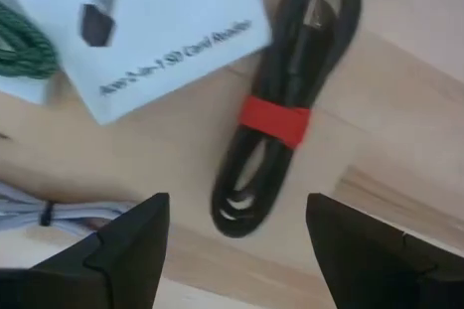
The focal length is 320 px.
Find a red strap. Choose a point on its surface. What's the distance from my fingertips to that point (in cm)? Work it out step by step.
Where the fingertips would meet: pixel (239, 204), depth: about 10.9 cm
Red strap: pixel (281, 121), depth: about 14.1 cm
Forward = object depth - fingertip depth = 14.1 - 10.9 = 3.2 cm
Right of the fingertips: about 2.1 cm
Down from the fingertips: about -3.1 cm
Total distance = sqrt(forward^2 + right^2 + down^2) = sqrt(3.2^2 + 2.1^2 + (-3.1)^2) = 4.9 cm
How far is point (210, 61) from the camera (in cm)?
13.4
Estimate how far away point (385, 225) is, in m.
0.081
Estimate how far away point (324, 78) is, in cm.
14.3
